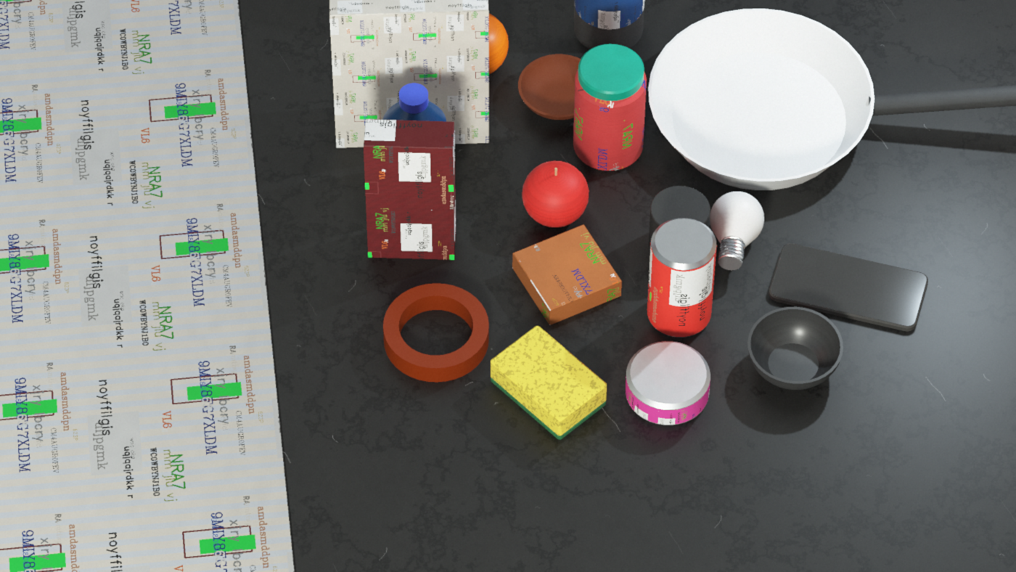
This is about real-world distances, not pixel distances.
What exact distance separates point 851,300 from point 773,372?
0.123m

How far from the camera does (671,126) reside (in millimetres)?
4030

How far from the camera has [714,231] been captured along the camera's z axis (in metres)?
3.922

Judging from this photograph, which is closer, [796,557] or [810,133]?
[796,557]

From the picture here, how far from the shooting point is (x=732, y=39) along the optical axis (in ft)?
13.425

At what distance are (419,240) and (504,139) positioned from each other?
0.611 ft

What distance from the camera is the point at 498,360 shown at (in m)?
3.810

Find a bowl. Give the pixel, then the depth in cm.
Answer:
[795, 348], 385.9 cm

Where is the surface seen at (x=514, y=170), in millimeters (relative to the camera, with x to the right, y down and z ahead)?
(7, -123, 4005)

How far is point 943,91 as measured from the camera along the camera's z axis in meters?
3.997

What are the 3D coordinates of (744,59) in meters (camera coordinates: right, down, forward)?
(0.257, -0.245, 4.094)

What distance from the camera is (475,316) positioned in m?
3.857

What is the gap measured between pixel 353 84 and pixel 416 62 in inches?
2.89

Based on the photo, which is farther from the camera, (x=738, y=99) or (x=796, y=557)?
(x=738, y=99)

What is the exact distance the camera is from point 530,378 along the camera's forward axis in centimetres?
379.7

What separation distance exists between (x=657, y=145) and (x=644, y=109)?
0.078 meters

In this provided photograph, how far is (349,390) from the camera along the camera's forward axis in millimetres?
3830
